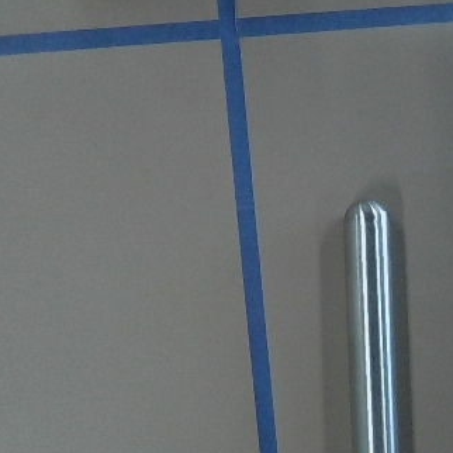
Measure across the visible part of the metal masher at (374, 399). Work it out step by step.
Real size ≈ 2.6 cm
Edges: (352, 399), (400, 399)
Size in pixels = 400 - 352 = 48 px
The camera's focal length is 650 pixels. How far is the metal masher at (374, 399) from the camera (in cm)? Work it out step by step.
Distance = focal length * real size / size in pixels = 650 * 2.6 / 48 = 35.2 cm
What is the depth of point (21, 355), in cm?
35.0
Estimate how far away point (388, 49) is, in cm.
34.8
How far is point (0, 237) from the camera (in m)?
0.344
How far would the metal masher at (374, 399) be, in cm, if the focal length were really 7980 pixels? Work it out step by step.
Distance = focal length * real size / size in pixels = 7980 * 2.6 / 48 = 432.2 cm
